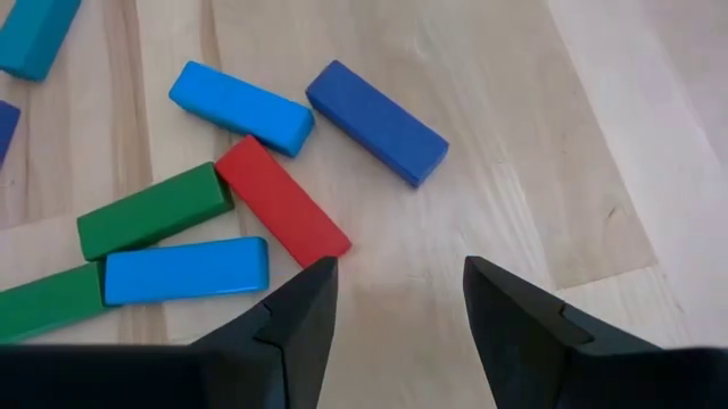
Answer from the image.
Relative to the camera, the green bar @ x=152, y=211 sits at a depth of 17.9 cm.
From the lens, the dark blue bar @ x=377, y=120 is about 18.0 cm away.
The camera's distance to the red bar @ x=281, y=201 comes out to 17.5 cm.
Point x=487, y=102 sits 19.3 cm from the camera.
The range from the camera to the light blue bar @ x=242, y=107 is 18.8 cm.
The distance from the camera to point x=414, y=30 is 20.7 cm.
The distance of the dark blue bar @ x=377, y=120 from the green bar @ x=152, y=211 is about 11.8 cm.
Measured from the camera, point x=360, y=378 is 16.7 cm away.
